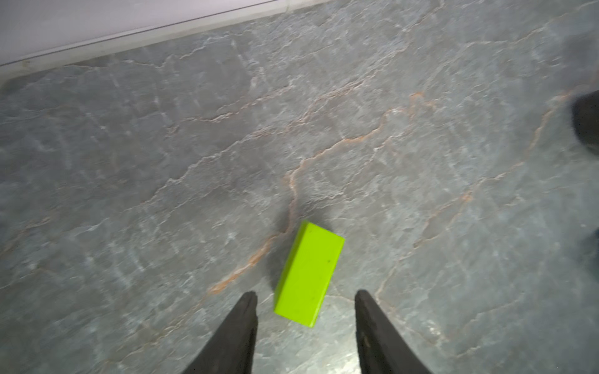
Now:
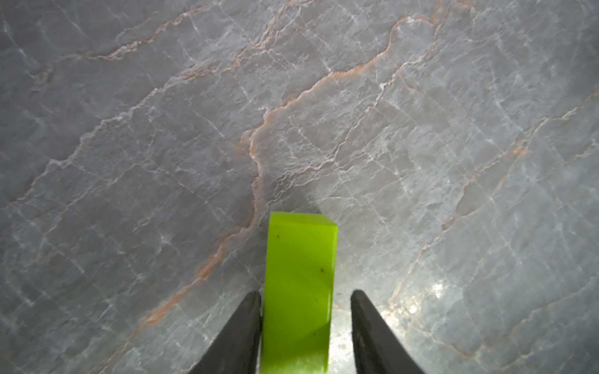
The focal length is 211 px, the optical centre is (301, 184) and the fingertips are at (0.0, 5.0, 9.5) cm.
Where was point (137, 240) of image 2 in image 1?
[214, 234]
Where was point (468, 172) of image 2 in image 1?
[431, 209]
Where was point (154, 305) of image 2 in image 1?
[218, 279]
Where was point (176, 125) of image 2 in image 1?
[246, 164]
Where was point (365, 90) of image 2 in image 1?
[365, 151]
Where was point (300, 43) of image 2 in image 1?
[326, 120]
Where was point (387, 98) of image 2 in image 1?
[378, 157]
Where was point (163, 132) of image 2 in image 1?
[238, 167]
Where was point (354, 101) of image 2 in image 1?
[357, 157]
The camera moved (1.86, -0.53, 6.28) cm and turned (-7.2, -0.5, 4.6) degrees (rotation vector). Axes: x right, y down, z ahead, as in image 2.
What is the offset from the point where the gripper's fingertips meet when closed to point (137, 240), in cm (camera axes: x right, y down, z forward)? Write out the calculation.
Match in image 1: (214, 234)
Lens distortion: small
With the camera's turn undone = (214, 234) rotated by (7.2, 0.5, -4.6) degrees = (221, 213)
Parallax in x = 221 - 137 = 84 px
Pixels from centre = 221 - 301 = -80 px
Depth = (focal length * move right - pixels from centre * move ahead) / parallax = (211 * 1.86 - (-80) * 6.28) / 84 = (392.46 - (-502.4)) / 84 = 894.86 / 84 = 10.7 cm
Right of the camera = (x - centre x) * depth / focal length = (137 - 301) * 10.7 / 211 = -8.3 cm
Down from the camera = (y - centre y) * depth / focal length = (240 - 184) * 10.7 / 211 = 2.8 cm
From the fingertips = (right, down, depth) - fingertips = (-8.3, 2.8, 10.7) - (0.0, 5.0, 9.5) = (-8.3, -2.2, 1.2) cm
If I closed now, would that point be between the fingertips? no
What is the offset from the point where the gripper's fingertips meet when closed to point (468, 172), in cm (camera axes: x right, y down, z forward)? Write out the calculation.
Match in image 1: (431, 209)
Lens distortion: small
With the camera's turn undone = (431, 209) rotated by (7.2, 0.5, -4.6) degrees = (434, 172)
Parallax in x = 434 - 468 = -34 px
Pixels from centre = 434 - 301 = 133 px
Depth = (focal length * move right - pixels from centre * move ahead) / parallax = (211 * 1.86 - 133 * 6.28) / (-34) = (392.46 - 835.24) / (-34) = -442.78 / (-34) = 13.0 cm
Right of the camera = (x - centre x) * depth / focal length = (468 - 301) * 13.0 / 211 = 10.3 cm
Down from the camera = (y - centre y) * depth / focal length = (172 - 184) * 13.0 / 211 = -0.7 cm
From the fingertips = (right, down, depth) - fingertips = (10.3, -0.7, 13.0) - (0.0, 5.0, 9.5) = (10.3, -5.7, 3.5) cm
If I closed now, would that point be between the fingertips? no
